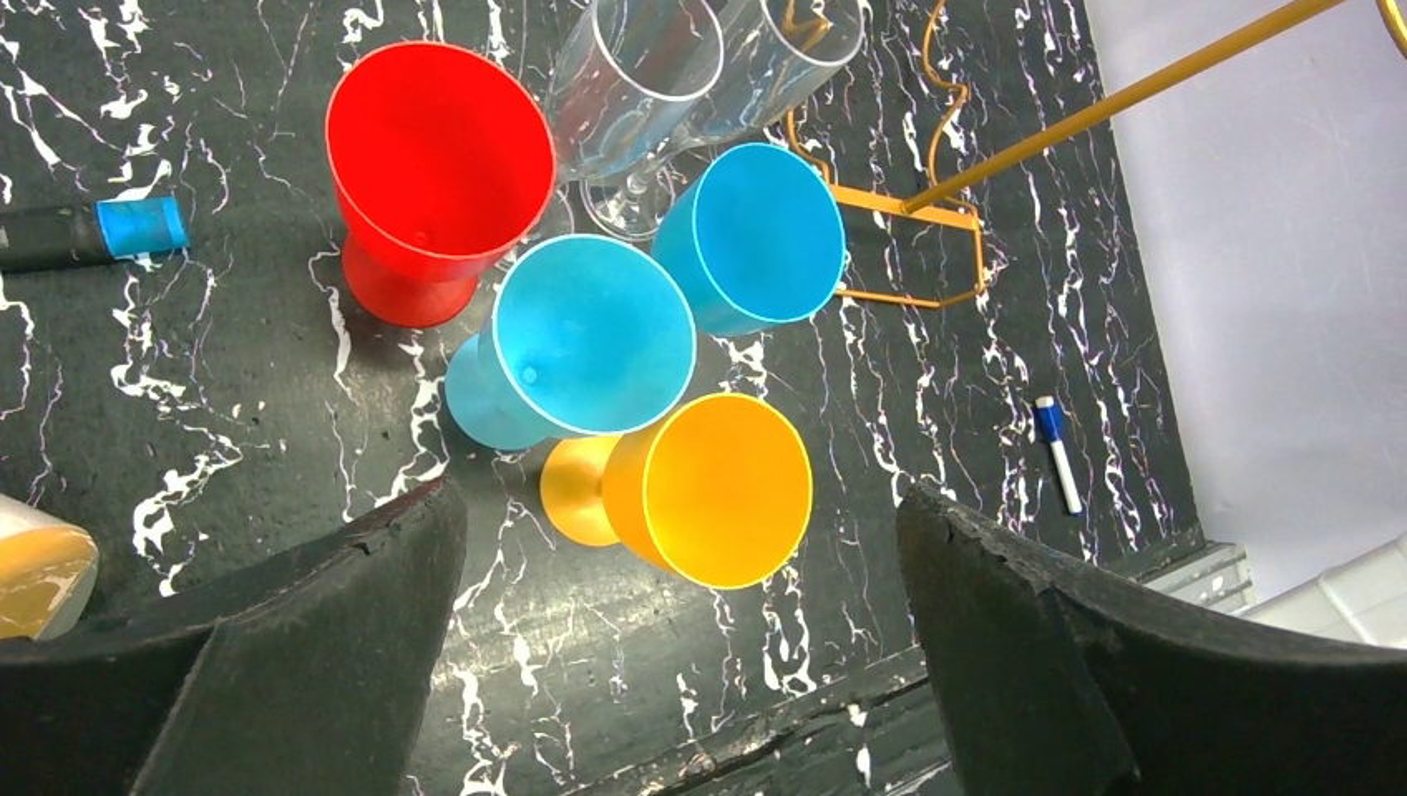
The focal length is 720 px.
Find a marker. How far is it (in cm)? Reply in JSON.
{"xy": [1047, 410], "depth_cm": 63.1}
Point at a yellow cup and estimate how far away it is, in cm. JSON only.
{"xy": [691, 488], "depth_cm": 38.5}
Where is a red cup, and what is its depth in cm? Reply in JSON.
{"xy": [442, 158], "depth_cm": 32.2}
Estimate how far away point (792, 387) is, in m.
0.526
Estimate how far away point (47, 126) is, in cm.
34.7
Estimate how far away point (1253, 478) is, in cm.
72.0
